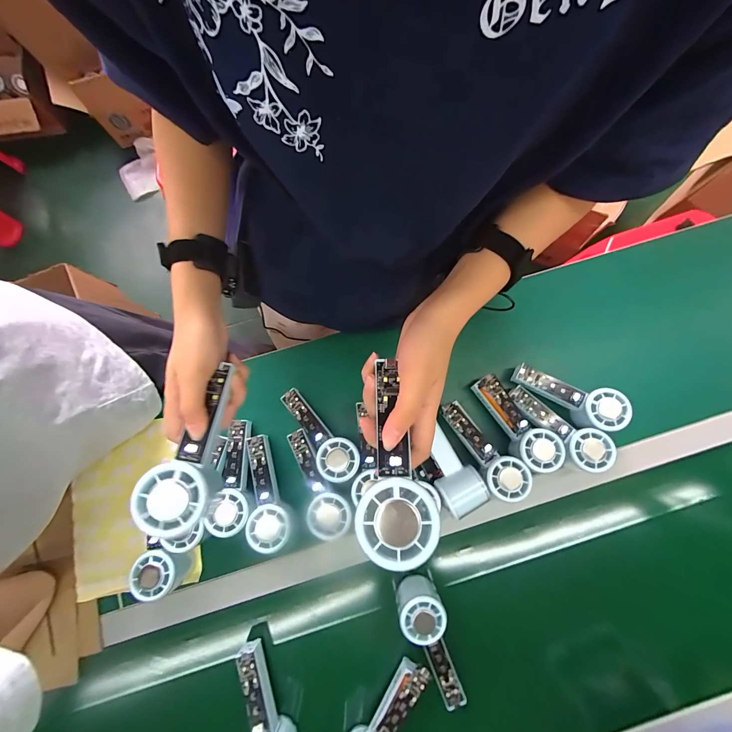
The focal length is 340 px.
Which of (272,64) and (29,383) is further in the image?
(29,383)

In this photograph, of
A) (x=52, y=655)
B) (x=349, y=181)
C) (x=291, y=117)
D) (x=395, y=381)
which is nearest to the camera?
(x=291, y=117)

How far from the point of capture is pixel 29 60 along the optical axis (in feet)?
3.900

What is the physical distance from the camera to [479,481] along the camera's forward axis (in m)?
0.443

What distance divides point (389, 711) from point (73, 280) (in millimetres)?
1099

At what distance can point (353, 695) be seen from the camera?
0.488m

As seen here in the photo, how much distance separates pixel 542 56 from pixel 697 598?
0.848 m

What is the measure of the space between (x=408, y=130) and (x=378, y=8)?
0.179ft

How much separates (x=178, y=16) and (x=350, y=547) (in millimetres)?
566

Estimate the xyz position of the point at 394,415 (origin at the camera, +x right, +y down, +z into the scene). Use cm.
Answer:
(2.1, 3.7, 25.0)

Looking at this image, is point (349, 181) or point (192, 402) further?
point (192, 402)

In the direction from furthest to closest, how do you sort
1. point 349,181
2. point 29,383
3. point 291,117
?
point 29,383 > point 349,181 > point 291,117

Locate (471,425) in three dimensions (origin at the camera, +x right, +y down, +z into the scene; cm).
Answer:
(14.7, 8.3, 46.7)

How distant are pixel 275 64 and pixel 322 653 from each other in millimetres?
691

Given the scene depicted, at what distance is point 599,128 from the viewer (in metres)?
0.197

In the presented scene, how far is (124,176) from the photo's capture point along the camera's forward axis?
1.315 meters

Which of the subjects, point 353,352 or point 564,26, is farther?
point 353,352

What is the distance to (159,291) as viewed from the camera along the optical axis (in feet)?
4.078

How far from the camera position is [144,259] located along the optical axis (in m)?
1.260

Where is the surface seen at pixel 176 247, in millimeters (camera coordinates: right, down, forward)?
(-170, -106, 300)

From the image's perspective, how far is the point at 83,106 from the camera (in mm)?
1222

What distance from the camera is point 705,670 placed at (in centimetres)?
52.6

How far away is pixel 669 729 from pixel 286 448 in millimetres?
629
